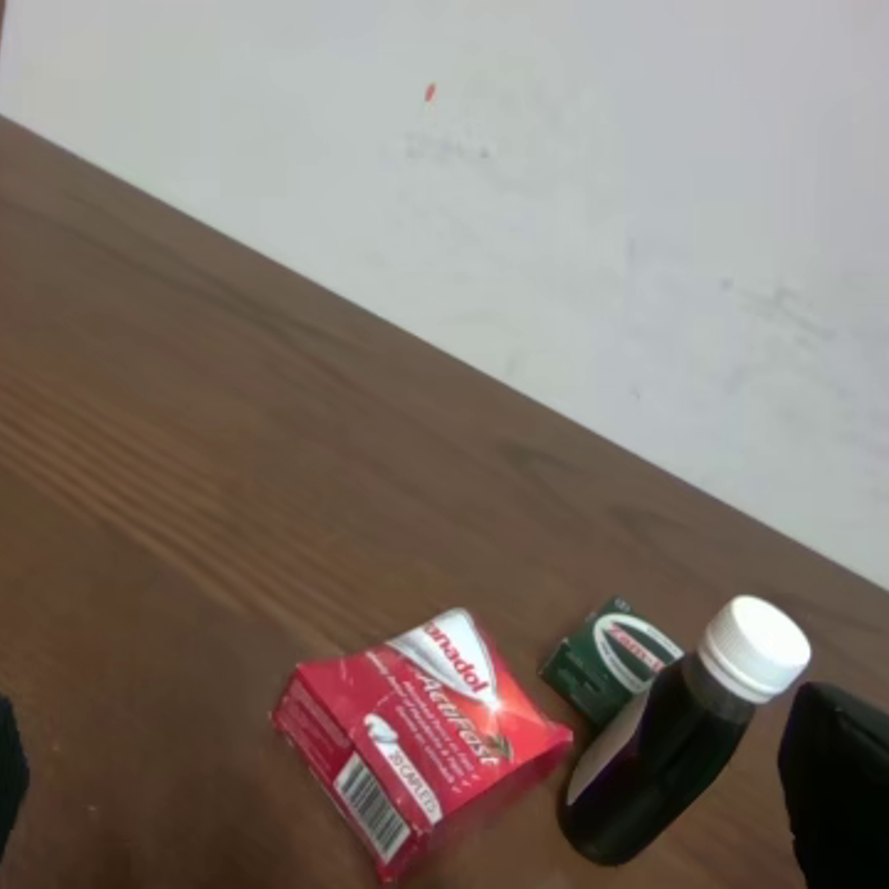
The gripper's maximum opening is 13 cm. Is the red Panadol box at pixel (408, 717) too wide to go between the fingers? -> no
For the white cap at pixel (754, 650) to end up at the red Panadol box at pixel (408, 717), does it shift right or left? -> left
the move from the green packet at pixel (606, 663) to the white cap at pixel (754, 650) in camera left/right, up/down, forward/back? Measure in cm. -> right by 2.0 cm, then up by 3.1 cm, then back by 10.0 cm
